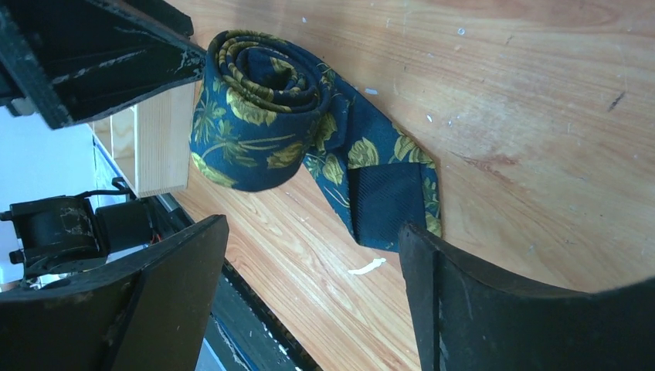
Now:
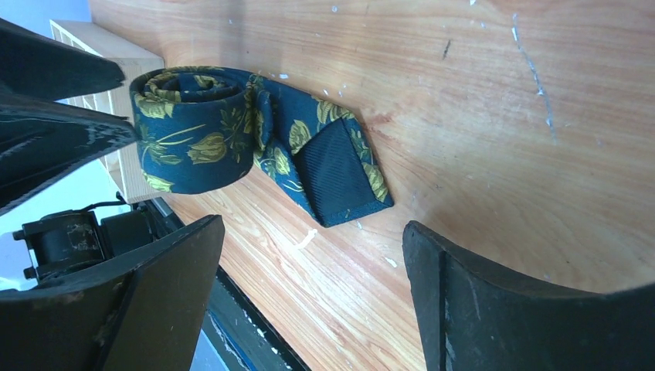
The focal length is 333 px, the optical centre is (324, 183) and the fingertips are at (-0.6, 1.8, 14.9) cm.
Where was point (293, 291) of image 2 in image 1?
[338, 316]
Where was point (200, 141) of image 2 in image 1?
[283, 149]
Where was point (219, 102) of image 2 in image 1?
[315, 113]
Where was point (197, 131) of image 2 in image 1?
[285, 140]
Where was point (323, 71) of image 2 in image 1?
[430, 95]
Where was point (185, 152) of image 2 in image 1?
[265, 158]
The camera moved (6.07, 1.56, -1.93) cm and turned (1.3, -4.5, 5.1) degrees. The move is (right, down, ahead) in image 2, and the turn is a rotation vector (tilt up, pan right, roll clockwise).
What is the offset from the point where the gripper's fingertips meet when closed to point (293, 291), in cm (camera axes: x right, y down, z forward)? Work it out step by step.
In image 1: (338, 316)
Lens distortion: small
Without the rotation = (338, 316) rotated by (-1.3, 4.5, -5.1) degrees = (377, 323)
Shift in x = 377 - 293 = 84 px
Pixels from centre = 377 - 324 = 53 px
Depth = (focal length * move right - pixels from centre * move ahead) / shift = (333 * 6.07 - 53 * (-1.93)) / 84 = (2021.31 - (-102.29)) / 84 = 2123.6 / 84 = 25.3 cm
Right of the camera = (x - centre x) * depth / focal length = (293 - 324) * 25.3 / 333 = -2.4 cm
Down from the camera = (y - centre y) * depth / focal length = (291 - 183) * 25.3 / 333 = 8.2 cm
From the fingertips = (right, down, depth) - fingertips = (-2.4, 8.2, 25.3) - (-0.6, 1.8, 14.9) = (-1.8, 6.4, 10.4) cm
Is that point where the fingertips would close? no
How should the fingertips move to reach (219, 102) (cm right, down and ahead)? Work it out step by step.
In image 1: (315, 113)
Lens distortion: small
Without the rotation = (315, 113) rotated by (-1.3, 4.5, -5.1) degrees = (335, 121)
Shift in x = 335 - 219 = 116 px
Pixels from centre = 335 - 324 = 11 px
Depth = (focal length * move right - pixels from centre * move ahead) / shift = (333 * 6.07 - 11 * (-1.93)) / 116 = (2021.31 - (-21.23)) / 116 = 2042.54 / 116 = 17.6 cm
Right of the camera = (x - centre x) * depth / focal length = (219 - 324) * 17.6 / 333 = -5.5 cm
Down from the camera = (y - centre y) * depth / focal length = (102 - 183) * 17.6 / 333 = -4.3 cm
From the fingertips = (right, down, depth) - fingertips = (-5.5, -4.3, 17.6) - (-0.6, 1.8, 14.9) = (-4.9, -6.1, 2.7) cm
Is that point where the fingertips would close? no
